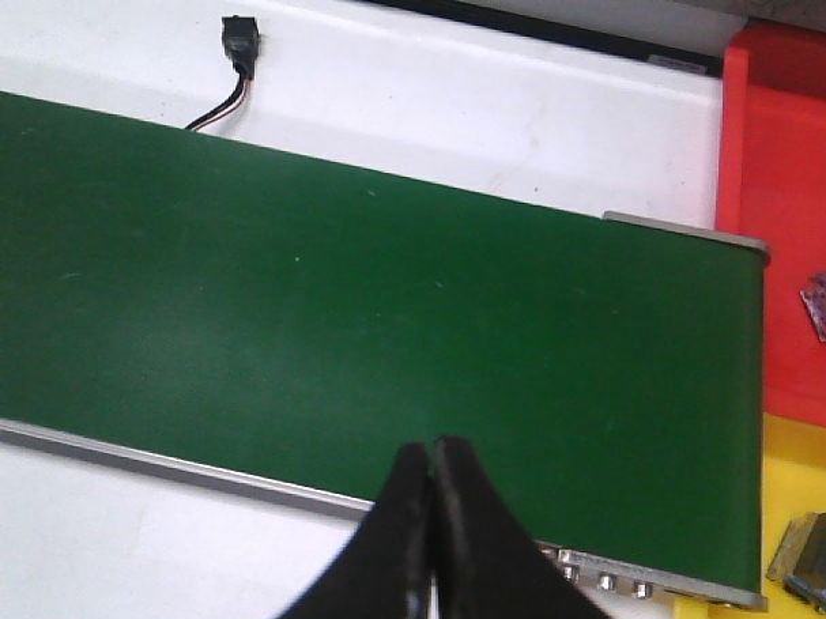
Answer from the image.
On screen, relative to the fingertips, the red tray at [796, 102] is higher.
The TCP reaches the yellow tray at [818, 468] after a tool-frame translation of 19 cm right, 12 cm down and 19 cm forward.
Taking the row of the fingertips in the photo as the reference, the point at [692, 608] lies below it.
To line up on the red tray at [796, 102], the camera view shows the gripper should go up.
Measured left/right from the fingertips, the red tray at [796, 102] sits 23 cm right.
